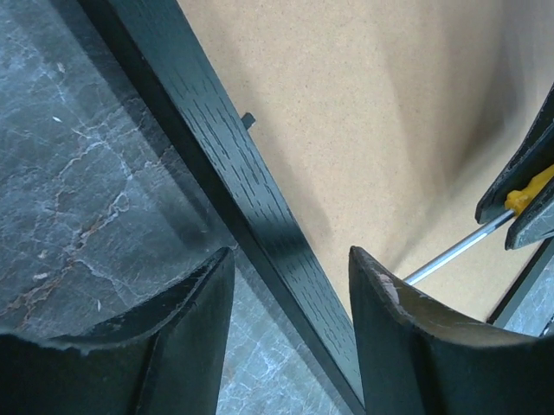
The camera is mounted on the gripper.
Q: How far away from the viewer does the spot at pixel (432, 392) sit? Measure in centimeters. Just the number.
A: 5.7
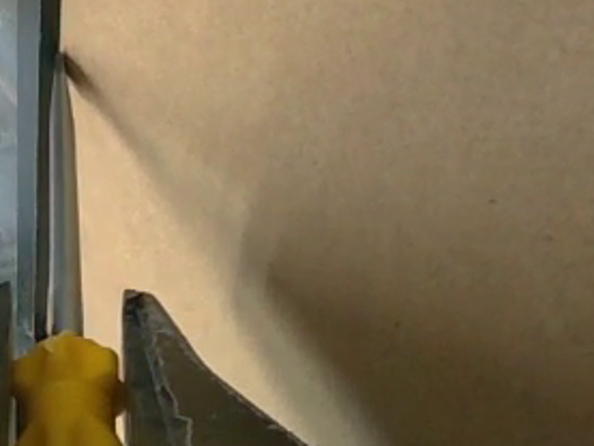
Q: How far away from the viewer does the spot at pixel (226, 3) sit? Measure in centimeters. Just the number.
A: 13.7
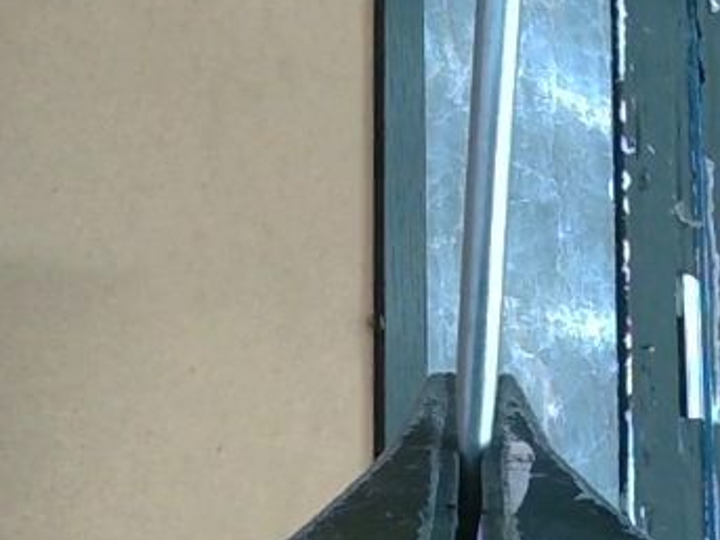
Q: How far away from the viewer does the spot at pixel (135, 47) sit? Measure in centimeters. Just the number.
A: 24.8
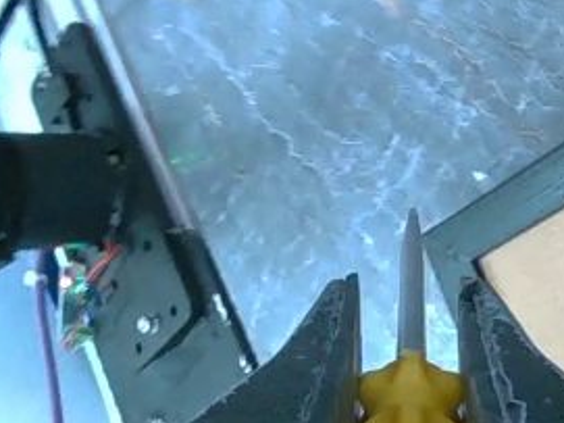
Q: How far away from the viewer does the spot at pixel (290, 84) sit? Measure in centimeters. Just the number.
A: 41.6
